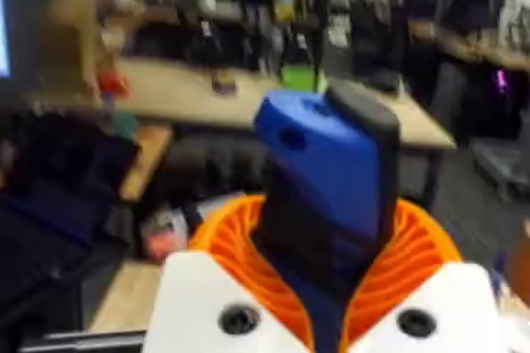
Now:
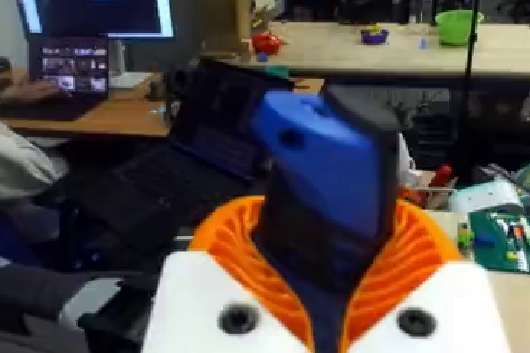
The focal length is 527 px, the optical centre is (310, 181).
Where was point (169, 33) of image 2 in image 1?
[3, 69]
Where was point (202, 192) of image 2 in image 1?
[36, 253]
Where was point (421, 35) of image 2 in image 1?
[269, 88]
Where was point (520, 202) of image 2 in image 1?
hidden
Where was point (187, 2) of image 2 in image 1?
[26, 37]
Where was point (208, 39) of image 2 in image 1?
[48, 77]
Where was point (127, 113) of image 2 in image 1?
out of view
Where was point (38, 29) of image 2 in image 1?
out of view
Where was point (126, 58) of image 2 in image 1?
out of view
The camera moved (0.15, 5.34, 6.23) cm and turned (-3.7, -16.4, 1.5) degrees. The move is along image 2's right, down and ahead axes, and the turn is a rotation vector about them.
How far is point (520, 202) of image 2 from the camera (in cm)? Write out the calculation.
Same point in image 1: hidden, so can't triangulate
Depth by eye ≈ 100.3 cm
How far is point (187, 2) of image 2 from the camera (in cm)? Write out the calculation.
Same point in image 1: (26, 37)
Lens distortion: small
Corrected for the turn = (26, 37) rotated by (3.7, 16.4, -1.5) degrees = (192, 21)
Parallax in y = 21 - 2 = 19 px
Pixels from centre = 21 - 181 = -160 px
Depth = (focal length · move down - pixels from centre · move ahead) / parallax = (527 · 5.34 - (-160) · 6.23) / 19 = (2814.18 - (-996.8)) / 19 = 3810.98 / 19 = 200.6 cm
